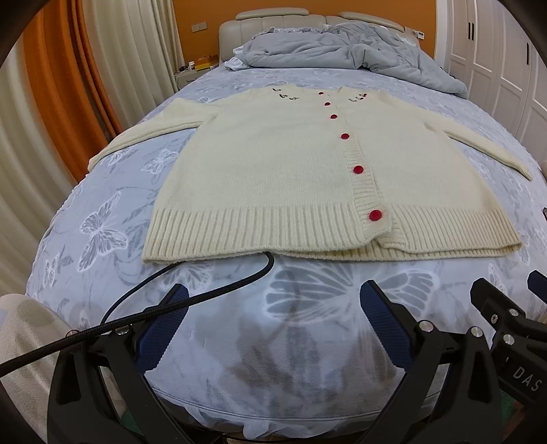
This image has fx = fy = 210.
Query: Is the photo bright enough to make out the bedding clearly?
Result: Yes, the scene is well lit and the bedding is easy to see.
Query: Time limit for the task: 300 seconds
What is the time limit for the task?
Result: The time limit for the task is 300 seconds.
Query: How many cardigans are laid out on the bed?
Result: Just one
Query: Can you tell how far the cardigan at pixel (273, 164) is from the camera? Report lengths in centimetres. Round it.
Result: about 26cm
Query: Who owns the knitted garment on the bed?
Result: The photo can't tell us
